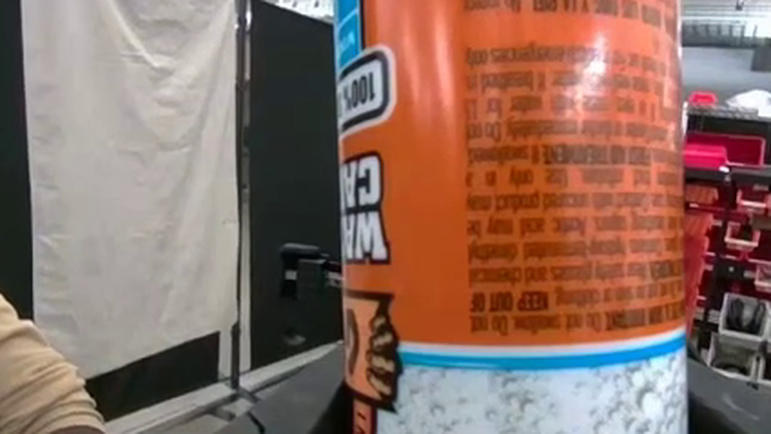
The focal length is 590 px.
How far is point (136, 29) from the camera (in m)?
1.93
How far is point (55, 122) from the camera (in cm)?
171.7
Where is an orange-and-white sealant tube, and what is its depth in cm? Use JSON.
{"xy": [516, 204], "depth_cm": 6.4}
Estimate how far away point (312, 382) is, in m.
0.08
